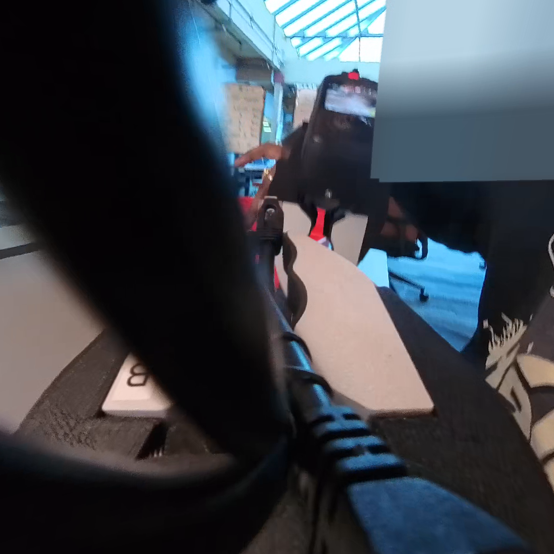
depth of the booted plug located at (269,226)
=> roughly 12.9 centimeters
Check which of the point at (468,503) and the point at (477,246) is farther from the camera.
=> the point at (477,246)
Q: distance between the point at (48,34) and the booted plug located at (269,226)?
=> roughly 10.1 centimeters
